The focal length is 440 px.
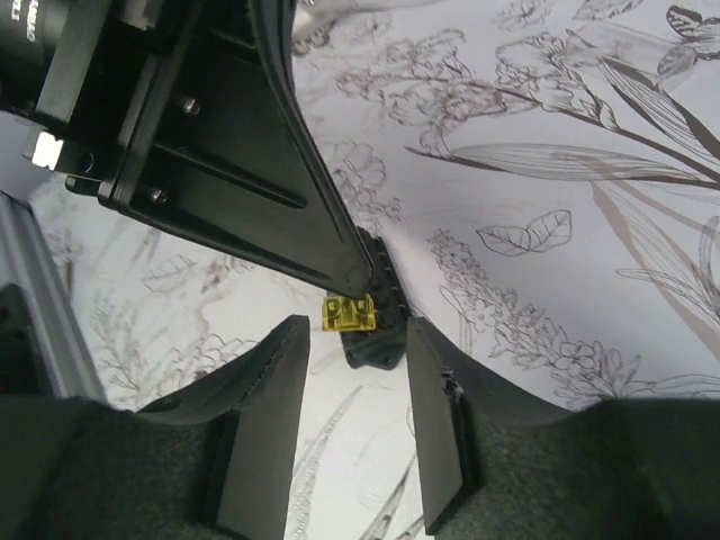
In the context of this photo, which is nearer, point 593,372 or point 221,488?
point 221,488

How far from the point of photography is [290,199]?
0.148m

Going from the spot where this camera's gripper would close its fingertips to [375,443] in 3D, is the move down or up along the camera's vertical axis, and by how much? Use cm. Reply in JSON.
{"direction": "down", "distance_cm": 8.7}

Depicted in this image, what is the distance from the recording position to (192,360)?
350 millimetres

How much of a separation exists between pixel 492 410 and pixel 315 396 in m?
0.242

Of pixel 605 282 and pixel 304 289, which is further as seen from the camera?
pixel 304 289

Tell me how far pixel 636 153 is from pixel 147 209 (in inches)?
13.05

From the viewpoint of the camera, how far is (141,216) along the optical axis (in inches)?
5.23

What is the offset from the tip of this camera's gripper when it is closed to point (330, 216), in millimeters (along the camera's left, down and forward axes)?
(6, -37, 0)

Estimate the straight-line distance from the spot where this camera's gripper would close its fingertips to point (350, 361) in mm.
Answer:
156

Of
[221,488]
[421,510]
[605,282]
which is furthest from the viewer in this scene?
[605,282]

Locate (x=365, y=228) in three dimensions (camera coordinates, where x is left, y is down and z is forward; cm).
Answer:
(-0.1, -3.6, 36.5)

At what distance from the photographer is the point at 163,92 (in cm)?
12.7

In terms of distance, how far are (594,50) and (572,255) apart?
21.9 centimetres

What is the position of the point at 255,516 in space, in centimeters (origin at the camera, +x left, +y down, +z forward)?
(2.1, 4.8, 8.6)

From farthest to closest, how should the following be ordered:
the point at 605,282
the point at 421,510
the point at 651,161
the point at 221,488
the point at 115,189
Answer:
1. the point at 651,161
2. the point at 605,282
3. the point at 421,510
4. the point at 115,189
5. the point at 221,488

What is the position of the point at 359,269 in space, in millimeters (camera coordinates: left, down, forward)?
(1, -1, 152)

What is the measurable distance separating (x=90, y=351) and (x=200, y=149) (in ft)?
1.094

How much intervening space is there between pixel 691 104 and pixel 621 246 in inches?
5.50

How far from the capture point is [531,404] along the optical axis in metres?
0.078

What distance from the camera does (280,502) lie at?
0.111 metres

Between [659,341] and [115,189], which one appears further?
[659,341]

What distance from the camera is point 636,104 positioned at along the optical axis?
1.129ft

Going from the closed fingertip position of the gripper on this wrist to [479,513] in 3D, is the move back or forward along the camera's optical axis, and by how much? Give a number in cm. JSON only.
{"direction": "back", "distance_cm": 8.0}

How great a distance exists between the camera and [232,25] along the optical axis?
0.134 m

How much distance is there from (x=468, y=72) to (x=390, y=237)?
201mm

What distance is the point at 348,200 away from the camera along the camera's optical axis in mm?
388
